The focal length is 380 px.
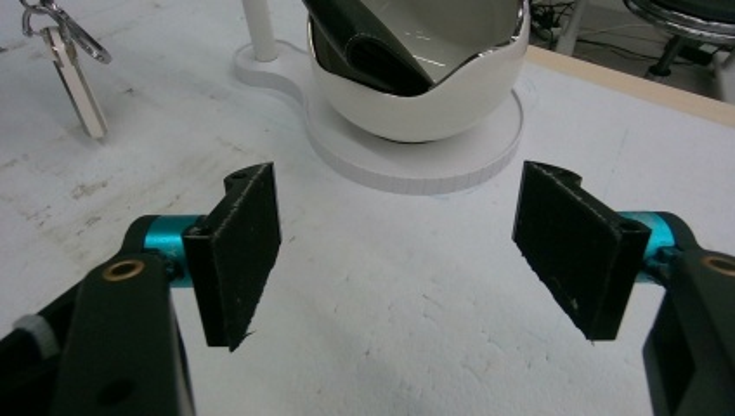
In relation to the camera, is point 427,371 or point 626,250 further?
point 427,371

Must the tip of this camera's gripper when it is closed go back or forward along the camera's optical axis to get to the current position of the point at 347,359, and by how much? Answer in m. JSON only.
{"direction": "forward", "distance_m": 0.069}

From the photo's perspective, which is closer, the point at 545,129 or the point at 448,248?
the point at 448,248

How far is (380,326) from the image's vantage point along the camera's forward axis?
192 millimetres

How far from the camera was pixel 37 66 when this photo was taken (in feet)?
1.144

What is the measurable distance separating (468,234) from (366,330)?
0.086 meters

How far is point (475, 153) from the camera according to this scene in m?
0.255

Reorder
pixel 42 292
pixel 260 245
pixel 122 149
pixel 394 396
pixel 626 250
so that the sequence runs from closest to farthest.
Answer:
pixel 626 250
pixel 260 245
pixel 394 396
pixel 42 292
pixel 122 149

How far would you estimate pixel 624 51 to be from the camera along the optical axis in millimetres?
1606

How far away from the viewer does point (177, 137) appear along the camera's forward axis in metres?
0.285

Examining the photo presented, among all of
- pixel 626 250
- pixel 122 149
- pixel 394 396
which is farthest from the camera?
pixel 122 149

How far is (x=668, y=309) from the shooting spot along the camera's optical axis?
0.232ft

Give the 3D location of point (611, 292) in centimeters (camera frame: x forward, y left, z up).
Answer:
(7.7, -5.0, -1.7)

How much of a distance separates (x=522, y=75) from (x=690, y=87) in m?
1.585

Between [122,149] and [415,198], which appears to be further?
[122,149]

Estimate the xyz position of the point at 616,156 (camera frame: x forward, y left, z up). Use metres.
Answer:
(0.272, -0.181, 0.037)

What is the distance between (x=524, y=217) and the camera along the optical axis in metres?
0.111

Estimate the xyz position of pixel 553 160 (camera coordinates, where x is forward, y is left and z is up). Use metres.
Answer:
(0.269, -0.134, 0.034)

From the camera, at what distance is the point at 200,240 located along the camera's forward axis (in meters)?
0.073

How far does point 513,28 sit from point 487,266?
0.430 feet

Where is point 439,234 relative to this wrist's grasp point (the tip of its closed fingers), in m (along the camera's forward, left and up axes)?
(0.116, -0.035, -0.010)

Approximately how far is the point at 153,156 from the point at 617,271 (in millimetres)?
288

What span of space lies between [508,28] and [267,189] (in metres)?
0.178

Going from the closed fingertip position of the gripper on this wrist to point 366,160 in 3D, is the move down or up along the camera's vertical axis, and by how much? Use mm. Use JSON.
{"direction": "up", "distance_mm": 38}

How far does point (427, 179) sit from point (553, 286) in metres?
0.152

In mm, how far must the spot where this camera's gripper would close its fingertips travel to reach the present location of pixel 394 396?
99

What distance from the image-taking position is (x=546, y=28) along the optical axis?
167.2 cm
